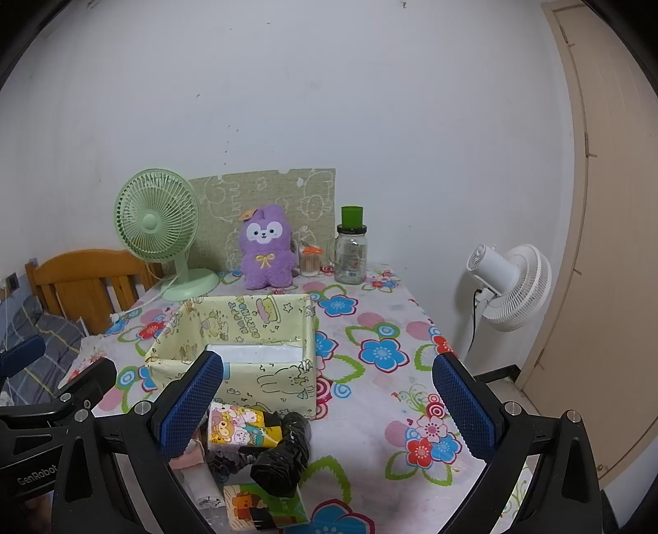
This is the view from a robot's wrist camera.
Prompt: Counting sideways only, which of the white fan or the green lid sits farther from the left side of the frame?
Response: The white fan

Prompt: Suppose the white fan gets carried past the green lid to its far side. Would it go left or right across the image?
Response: Left

